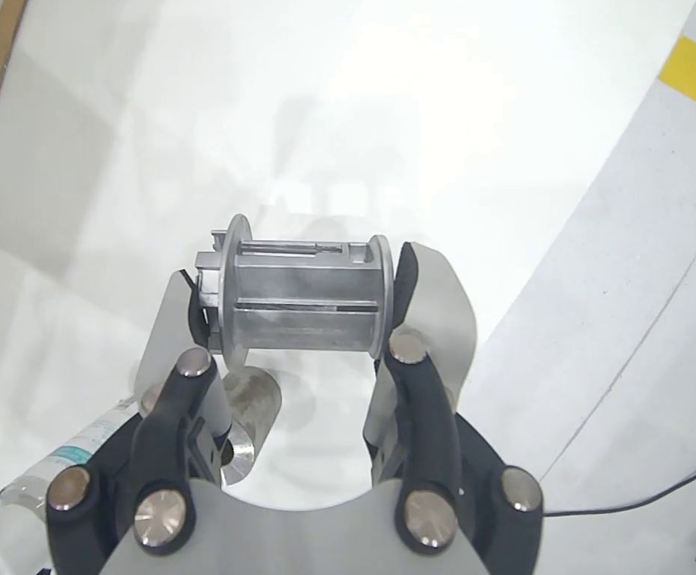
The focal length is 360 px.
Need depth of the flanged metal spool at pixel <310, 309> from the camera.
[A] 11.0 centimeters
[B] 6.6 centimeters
[A] 11.0 centimeters
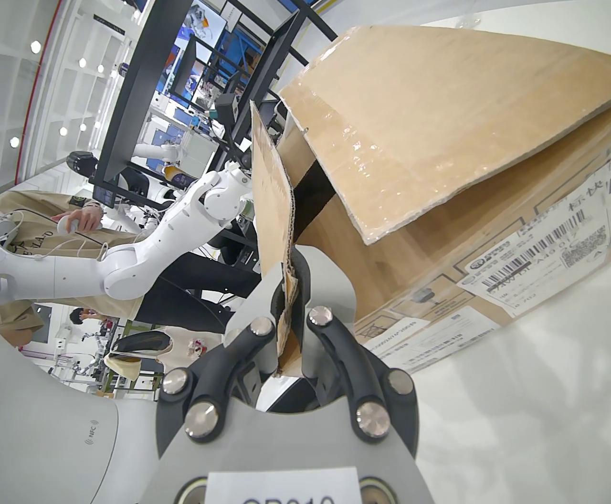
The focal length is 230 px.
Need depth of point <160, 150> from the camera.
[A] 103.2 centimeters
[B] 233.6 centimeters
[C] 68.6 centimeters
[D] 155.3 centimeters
[D] 155.3 centimeters
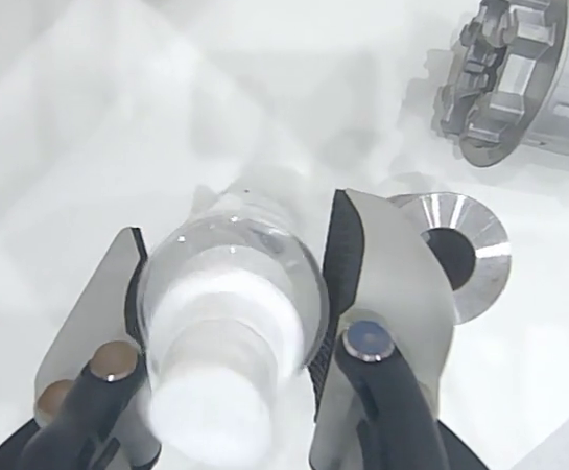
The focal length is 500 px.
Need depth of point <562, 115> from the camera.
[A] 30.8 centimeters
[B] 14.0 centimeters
[B] 14.0 centimeters
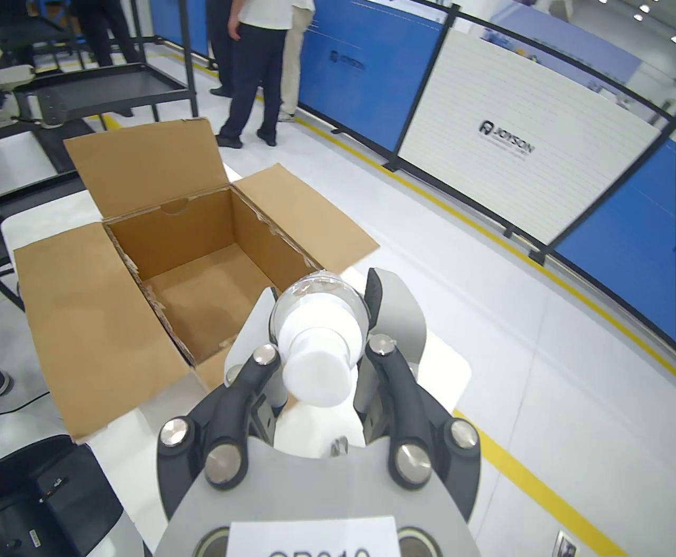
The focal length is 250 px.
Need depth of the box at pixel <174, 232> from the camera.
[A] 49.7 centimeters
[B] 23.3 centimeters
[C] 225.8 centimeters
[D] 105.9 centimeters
[A] 49.7 centimeters
